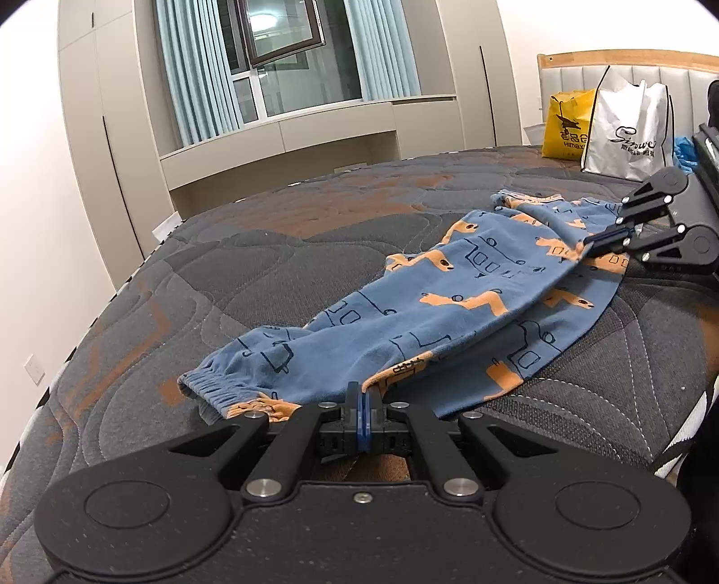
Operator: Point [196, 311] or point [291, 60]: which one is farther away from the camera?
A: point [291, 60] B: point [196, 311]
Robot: A
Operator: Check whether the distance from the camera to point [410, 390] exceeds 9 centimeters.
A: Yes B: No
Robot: A
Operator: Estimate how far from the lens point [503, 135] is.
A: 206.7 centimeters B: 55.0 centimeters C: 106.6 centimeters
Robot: A
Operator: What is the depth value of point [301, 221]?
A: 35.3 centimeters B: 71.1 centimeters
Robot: B
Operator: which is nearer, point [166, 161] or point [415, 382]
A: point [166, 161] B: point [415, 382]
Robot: B
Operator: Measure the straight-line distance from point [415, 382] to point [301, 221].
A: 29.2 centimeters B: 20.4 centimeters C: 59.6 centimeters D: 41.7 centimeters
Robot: C
